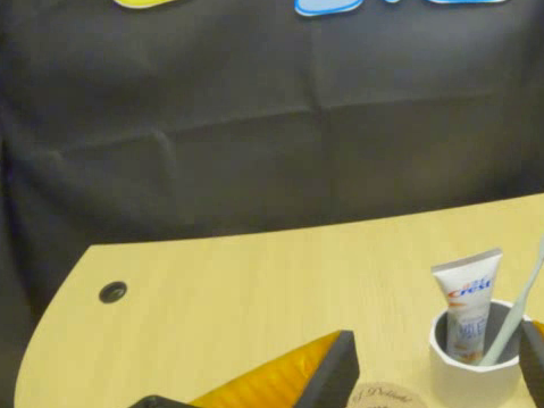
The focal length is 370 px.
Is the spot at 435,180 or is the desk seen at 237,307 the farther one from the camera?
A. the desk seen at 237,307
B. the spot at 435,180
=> B
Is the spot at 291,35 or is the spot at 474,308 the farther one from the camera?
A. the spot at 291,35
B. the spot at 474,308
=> A
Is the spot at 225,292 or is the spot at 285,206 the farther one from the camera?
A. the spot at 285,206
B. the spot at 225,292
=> A
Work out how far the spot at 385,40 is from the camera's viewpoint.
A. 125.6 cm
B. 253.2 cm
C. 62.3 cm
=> C
